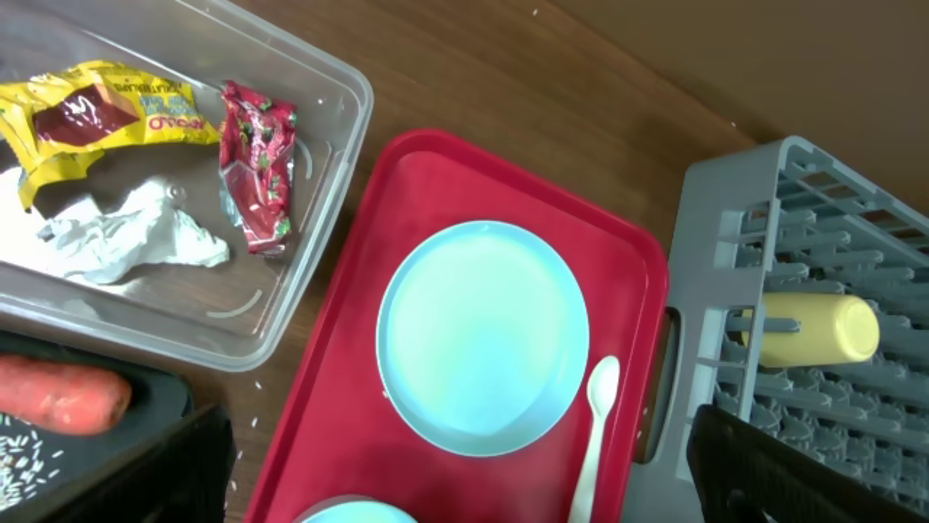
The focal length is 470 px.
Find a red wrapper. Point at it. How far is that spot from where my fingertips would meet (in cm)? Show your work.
Where the fingertips would meet: at (461, 429), depth ≈ 9.5 cm
Red wrapper: at (260, 166), depth ≈ 32.6 cm
Forward = object depth - fingertip depth = 32.6 - 9.5 = 23.1 cm
Right of the fingertips ≈ -14.2 cm
Down from the fingertips ≈ -10.1 cm
Total distance = sqrt(forward^2 + right^2 + down^2) = sqrt(23.1^2 + (-14.2)^2 + (-10.1)^2) = 28.9 cm
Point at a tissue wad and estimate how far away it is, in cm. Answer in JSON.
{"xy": [124, 238], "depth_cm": 28.5}
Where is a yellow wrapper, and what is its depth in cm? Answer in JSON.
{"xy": [100, 118], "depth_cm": 26.9}
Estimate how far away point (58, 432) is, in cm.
27.6
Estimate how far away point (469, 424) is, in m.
0.38
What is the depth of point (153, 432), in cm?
30.0
